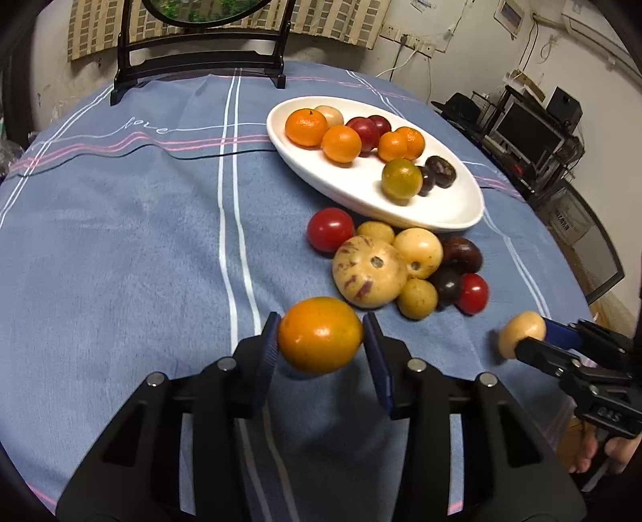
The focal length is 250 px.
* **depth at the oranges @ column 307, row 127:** 22.0 cm.
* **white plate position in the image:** column 441, row 213
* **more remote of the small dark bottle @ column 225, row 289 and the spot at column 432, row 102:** Not in view.
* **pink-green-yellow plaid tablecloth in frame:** False.
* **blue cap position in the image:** Not in view.
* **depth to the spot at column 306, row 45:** 81.9 cm.
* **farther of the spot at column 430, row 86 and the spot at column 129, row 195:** The spot at column 430, row 86.
